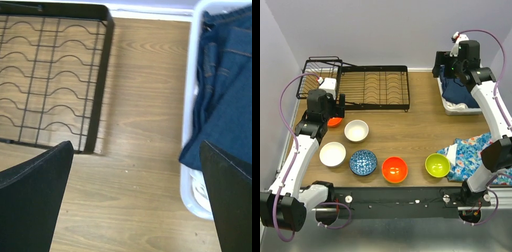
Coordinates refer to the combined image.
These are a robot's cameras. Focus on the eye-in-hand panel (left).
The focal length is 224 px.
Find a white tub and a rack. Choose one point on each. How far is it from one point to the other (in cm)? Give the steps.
White tub: at (188, 122), depth ≈ 32.8 cm
Rack: at (34, 82), depth ≈ 48.6 cm
Gap across the image ≈ 31.6 cm
Depth gap = 48.6 - 32.8 = 15.8 cm
Total distance = √(gap across the image² + depth gap²) = √(31.6² + 15.8²) = 35.3 cm
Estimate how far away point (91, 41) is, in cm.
48.8
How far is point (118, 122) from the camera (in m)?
0.450
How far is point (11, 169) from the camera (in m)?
0.097
